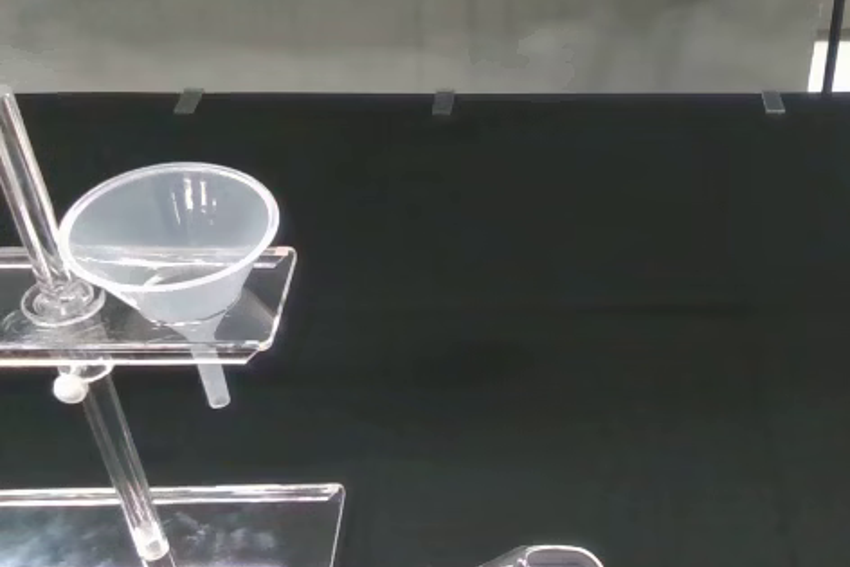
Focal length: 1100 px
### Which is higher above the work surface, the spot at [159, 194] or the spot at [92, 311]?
the spot at [159, 194]

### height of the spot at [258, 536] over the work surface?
approx. 0.0 centimeters

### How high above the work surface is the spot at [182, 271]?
approx. 19.0 centimeters

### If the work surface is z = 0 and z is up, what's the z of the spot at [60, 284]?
approx. 19.3 centimeters

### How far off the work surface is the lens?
approx. 49.8 centimeters

